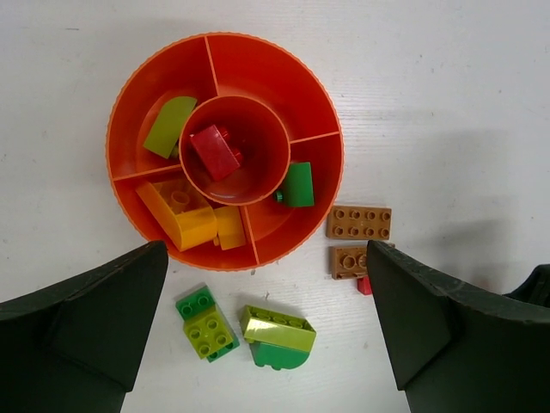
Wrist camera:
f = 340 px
(1) Someone named the side of the lime-on-green lego located at (163, 137) that the green lego located at (279, 357) is on and got it right. Which side did they name, left or right?
Solution: Right.
(2) If someone looked at this image through the back of the sheet, on which side of the green lego located at (279, 357) would they see the lime-on-green lego located at (163, 137), right or left?
Solution: Right.
